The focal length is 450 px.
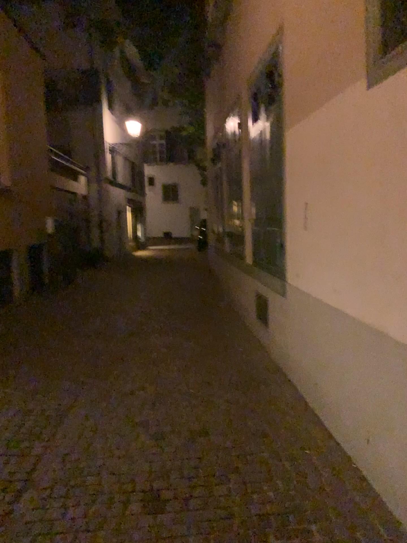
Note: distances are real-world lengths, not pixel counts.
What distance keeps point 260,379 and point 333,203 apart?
1939 millimetres

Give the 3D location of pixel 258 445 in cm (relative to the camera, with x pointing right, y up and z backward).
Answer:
(36, -116, -291)

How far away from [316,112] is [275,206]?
1.43 meters

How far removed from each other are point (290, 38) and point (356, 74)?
132 cm

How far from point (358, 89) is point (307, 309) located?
1.60m

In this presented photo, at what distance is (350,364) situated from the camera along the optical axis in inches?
101

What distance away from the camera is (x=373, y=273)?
223 cm

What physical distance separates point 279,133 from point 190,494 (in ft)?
9.63

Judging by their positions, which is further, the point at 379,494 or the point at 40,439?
the point at 40,439

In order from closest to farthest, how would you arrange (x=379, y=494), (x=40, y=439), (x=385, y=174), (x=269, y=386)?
(x=385, y=174), (x=379, y=494), (x=40, y=439), (x=269, y=386)

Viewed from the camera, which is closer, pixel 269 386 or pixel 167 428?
pixel 167 428

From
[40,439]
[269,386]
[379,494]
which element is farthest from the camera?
[269,386]

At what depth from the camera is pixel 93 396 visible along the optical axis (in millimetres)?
3842

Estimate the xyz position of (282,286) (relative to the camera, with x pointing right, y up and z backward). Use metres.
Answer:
(0.77, -0.20, -4.36)

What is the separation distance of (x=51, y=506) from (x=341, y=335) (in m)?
1.88

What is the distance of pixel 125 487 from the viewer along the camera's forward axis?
100 inches

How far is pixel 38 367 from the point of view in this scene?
4.55 metres

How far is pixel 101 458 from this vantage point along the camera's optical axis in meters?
2.87

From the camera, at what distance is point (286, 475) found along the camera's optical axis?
101 inches

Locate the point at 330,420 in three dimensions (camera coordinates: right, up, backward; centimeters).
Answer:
(84, -101, -295)

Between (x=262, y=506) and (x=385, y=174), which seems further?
(x=262, y=506)

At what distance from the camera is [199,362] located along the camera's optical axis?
4.54m

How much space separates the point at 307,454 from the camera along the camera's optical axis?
277 centimetres
